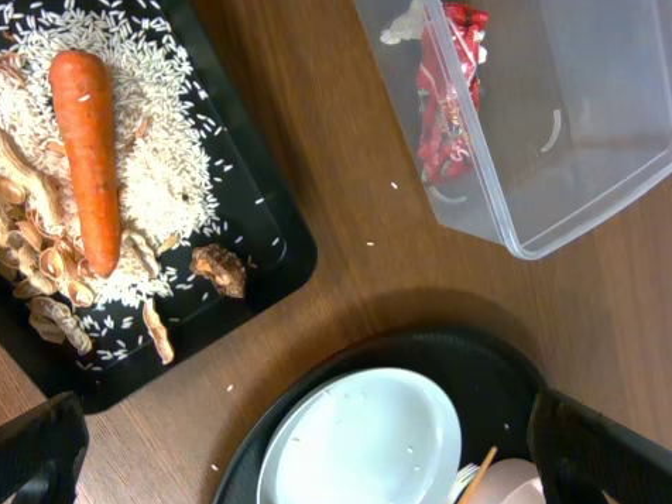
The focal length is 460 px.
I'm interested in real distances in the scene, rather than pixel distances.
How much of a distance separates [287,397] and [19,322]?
188 mm

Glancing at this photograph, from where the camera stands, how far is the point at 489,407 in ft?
1.453

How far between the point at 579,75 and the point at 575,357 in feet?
0.911

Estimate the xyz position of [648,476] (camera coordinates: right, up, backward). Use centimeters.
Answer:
(4.4, -3.2, -6.6)

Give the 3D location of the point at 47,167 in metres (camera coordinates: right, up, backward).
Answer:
(-0.171, 0.050, -0.261)

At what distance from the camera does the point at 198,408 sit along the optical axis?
0.334m

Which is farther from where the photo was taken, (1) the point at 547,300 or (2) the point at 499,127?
(1) the point at 547,300

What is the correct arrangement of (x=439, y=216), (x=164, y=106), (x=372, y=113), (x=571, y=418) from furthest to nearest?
(x=439, y=216)
(x=372, y=113)
(x=164, y=106)
(x=571, y=418)

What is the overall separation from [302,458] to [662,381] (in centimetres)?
44.8

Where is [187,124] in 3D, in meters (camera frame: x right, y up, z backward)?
(-0.097, 0.082, -0.292)

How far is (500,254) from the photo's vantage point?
421 millimetres

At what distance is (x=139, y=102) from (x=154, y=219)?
7.3 centimetres

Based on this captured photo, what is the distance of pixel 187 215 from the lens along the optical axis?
11.87 inches

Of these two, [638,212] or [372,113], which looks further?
[638,212]

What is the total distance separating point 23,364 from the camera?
9.99 inches

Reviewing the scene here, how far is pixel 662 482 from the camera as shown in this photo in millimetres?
64

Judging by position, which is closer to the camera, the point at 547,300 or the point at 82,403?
the point at 82,403

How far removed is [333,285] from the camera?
36.0cm

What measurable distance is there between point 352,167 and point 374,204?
0.035 m

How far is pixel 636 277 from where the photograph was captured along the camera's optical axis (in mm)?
500

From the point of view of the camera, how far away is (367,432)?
394 millimetres

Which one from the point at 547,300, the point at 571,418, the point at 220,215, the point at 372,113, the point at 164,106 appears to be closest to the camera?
the point at 571,418

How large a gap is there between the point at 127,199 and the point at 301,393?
192 mm
